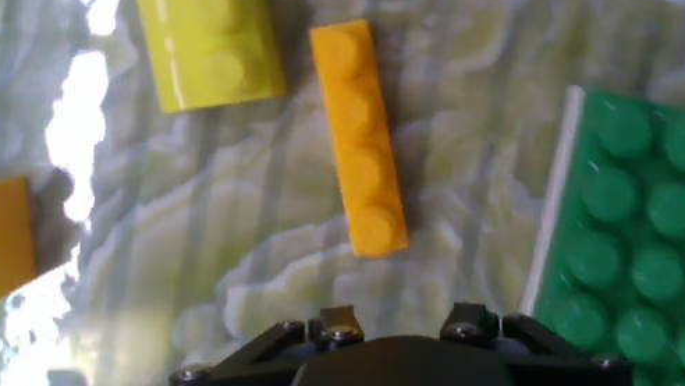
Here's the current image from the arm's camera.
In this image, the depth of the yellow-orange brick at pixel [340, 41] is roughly 32cm.
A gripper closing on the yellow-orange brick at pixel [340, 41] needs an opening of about 3cm.
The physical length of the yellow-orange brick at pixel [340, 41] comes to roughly 12cm.
